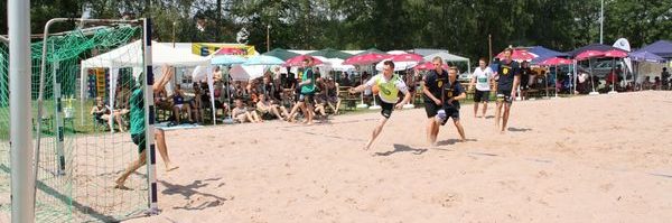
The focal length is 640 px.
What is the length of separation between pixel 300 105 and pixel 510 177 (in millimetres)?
7389

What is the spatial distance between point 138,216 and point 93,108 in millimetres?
9028

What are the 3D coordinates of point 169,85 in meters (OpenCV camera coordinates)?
(-6.02, -0.93, 23.27)

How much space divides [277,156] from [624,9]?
180 ft

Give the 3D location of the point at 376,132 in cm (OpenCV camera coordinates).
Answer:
(55, 29, 862)

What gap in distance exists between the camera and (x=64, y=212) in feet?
19.4

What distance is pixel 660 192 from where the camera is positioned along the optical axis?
5.82 m

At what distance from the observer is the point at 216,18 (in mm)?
43344

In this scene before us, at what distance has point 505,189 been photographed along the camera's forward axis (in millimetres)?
6059

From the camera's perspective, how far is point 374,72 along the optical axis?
93.1 ft

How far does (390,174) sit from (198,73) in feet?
56.1

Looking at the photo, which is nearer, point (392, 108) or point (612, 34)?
point (392, 108)

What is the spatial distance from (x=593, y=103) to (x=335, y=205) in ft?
46.1

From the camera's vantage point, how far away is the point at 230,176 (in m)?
7.33

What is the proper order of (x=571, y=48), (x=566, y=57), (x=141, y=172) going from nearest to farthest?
1. (x=141, y=172)
2. (x=566, y=57)
3. (x=571, y=48)

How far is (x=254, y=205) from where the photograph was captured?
5.91 meters

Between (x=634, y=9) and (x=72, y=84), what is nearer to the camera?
(x=72, y=84)

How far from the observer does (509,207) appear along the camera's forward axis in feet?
17.9

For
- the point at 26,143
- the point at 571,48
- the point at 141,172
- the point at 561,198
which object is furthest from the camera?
the point at 571,48

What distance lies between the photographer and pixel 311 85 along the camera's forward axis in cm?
1302

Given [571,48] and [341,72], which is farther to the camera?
[571,48]

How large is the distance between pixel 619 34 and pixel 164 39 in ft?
132

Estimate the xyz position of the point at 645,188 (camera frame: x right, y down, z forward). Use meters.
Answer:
(2.87, 0.72, 5.96)
